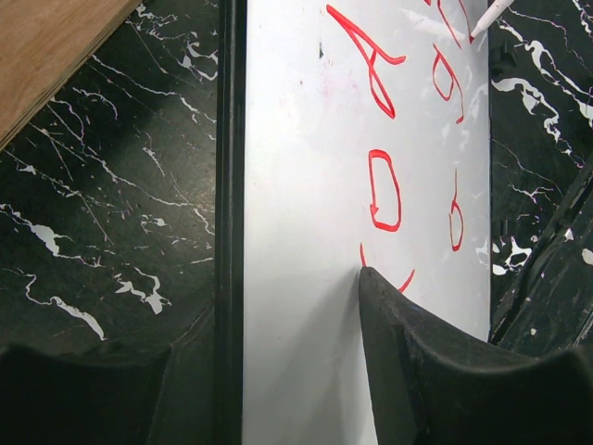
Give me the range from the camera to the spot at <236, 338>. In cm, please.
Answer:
9.9 cm
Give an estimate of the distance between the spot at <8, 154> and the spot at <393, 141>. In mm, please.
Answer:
289 mm
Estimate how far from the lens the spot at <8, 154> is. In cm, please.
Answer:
30.4 cm
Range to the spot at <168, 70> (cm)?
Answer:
32.1 cm
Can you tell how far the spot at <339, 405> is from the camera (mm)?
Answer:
134 mm
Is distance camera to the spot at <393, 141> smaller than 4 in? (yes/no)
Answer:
no
